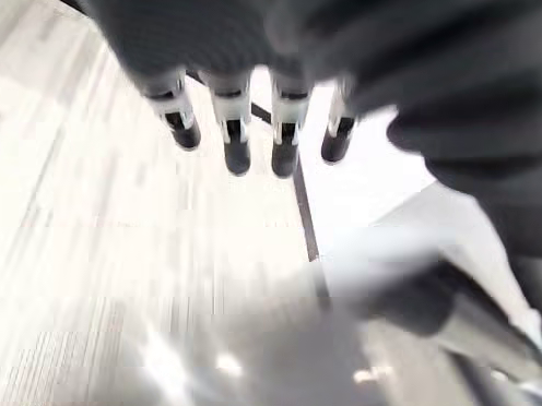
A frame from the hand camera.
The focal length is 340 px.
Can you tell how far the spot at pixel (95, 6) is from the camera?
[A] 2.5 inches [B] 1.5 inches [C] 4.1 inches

[A] 2.5 inches

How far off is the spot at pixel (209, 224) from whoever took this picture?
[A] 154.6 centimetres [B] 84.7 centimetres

[B] 84.7 centimetres

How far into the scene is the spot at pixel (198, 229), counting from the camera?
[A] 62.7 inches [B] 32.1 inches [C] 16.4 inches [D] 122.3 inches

[B] 32.1 inches

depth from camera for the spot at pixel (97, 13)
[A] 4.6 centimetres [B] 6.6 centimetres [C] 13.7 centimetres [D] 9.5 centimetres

[B] 6.6 centimetres

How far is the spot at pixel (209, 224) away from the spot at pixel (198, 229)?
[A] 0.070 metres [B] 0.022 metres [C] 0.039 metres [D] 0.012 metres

[C] 0.039 metres

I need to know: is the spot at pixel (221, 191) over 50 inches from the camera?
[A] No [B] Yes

[A] No

